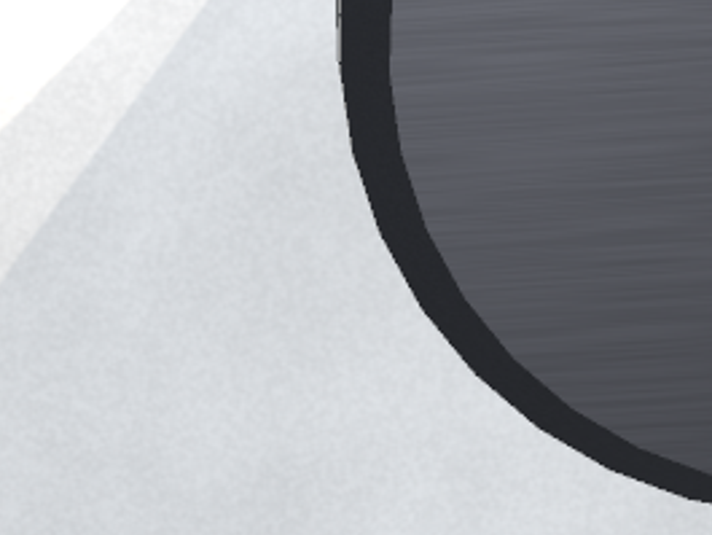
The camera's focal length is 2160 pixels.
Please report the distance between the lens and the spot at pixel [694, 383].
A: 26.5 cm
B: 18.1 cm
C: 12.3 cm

B

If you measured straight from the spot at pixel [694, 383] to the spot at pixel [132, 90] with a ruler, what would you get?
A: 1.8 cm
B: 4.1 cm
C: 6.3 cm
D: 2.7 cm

C

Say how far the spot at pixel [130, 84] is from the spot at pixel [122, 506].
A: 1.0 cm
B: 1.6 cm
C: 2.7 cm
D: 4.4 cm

D

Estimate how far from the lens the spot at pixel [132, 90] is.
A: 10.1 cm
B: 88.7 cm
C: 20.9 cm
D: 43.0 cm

C

